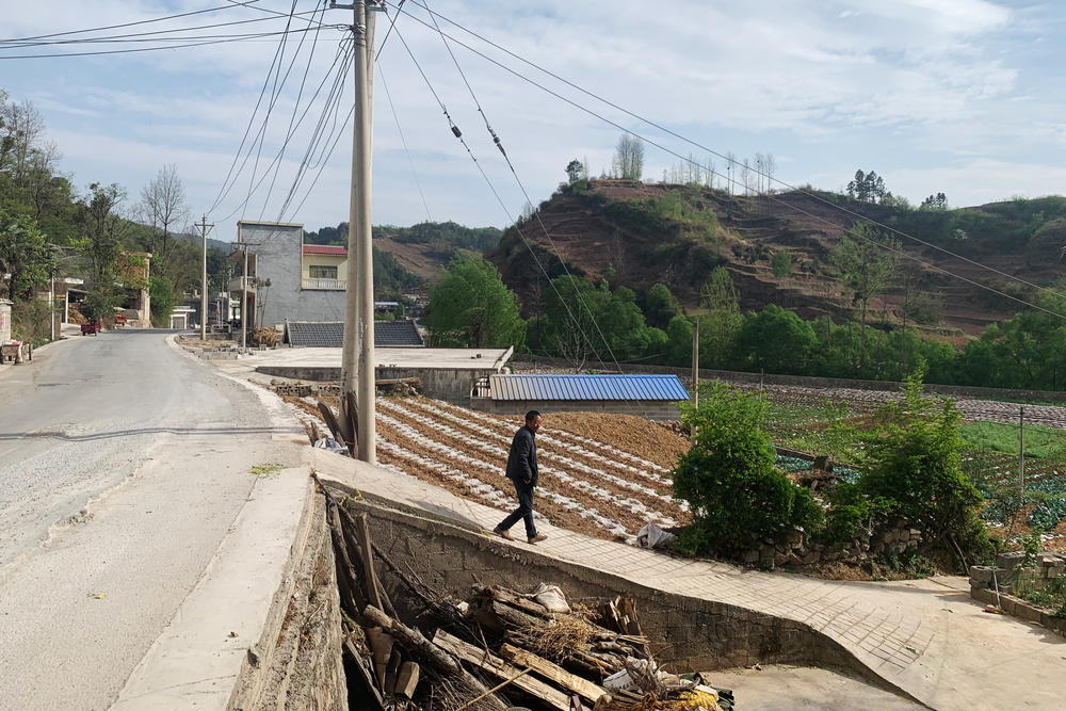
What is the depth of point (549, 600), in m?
6.38
